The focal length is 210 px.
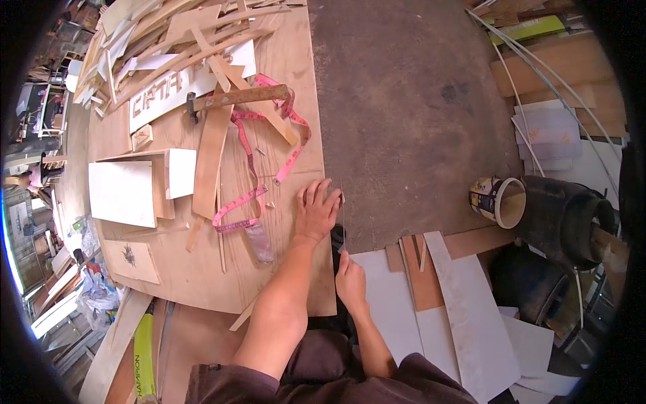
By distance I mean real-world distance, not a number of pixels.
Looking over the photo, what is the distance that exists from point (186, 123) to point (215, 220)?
29.9 centimetres

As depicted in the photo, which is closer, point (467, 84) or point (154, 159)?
point (154, 159)

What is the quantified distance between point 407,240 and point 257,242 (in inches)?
42.74

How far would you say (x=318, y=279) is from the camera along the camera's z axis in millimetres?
540

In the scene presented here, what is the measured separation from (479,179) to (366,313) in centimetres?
132.4

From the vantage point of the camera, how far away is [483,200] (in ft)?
3.419

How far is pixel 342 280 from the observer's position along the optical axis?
1.417 feet

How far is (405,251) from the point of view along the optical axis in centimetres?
121.3

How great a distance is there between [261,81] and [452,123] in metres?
1.321

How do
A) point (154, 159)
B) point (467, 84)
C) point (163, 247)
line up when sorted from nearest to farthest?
point (154, 159), point (163, 247), point (467, 84)

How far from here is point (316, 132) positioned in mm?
490

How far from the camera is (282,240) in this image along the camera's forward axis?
52.6 cm

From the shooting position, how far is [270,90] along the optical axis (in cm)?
37.0

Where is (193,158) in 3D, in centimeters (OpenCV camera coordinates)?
(-35.0, -9.9, 48.3)

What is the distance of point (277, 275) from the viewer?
0.306 metres

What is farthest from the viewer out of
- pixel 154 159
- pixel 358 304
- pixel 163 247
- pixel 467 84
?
pixel 467 84

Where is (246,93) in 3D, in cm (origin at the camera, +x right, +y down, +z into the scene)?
(-15.9, -21.7, 38.7)

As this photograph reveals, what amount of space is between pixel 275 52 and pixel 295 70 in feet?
0.283

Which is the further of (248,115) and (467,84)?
(467,84)

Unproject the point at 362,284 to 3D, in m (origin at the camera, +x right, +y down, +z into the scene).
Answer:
(0.096, 0.209, 0.440)

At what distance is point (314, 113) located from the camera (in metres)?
0.479

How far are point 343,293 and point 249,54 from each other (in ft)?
2.076

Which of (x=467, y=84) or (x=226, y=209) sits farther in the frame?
(x=467, y=84)
